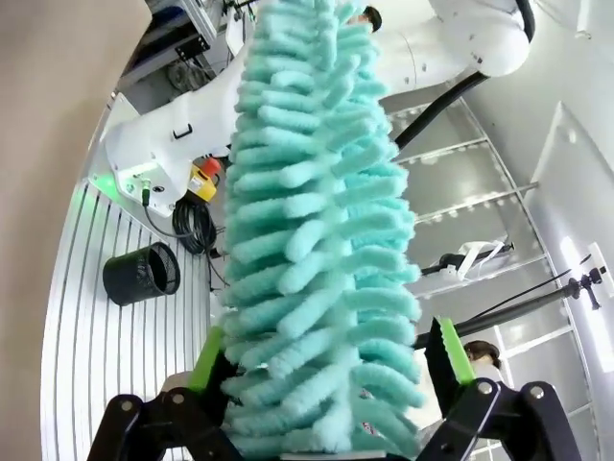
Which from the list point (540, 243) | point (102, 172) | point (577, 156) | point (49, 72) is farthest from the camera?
point (540, 243)

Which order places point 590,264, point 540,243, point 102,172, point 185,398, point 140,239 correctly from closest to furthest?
point 185,398 < point 590,264 < point 102,172 < point 140,239 < point 540,243

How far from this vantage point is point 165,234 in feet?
2.175

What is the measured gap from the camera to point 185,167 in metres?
0.599

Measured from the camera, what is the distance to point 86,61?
334 millimetres

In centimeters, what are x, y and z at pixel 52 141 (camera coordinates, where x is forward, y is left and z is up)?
(27.0, 25.2, 9.3)

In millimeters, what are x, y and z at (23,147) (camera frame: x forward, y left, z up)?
(230, 255, 79)

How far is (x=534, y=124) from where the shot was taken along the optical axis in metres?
2.104

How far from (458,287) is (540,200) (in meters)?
1.021

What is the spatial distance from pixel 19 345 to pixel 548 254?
2860 millimetres

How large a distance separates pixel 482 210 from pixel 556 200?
0.637m

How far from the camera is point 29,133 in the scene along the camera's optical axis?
0.238 meters

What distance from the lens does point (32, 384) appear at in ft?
0.611

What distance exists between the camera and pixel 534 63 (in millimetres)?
1842

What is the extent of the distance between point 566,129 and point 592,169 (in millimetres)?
329

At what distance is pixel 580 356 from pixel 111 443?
8.886 feet

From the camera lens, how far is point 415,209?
107.72 inches

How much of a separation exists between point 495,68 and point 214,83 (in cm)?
44.0

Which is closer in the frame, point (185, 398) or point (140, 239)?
point (185, 398)

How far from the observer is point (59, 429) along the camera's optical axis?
0.983 feet

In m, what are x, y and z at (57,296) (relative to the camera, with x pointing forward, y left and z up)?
(0.375, 0.333, -0.081)

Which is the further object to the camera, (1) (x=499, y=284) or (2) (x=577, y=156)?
(1) (x=499, y=284)
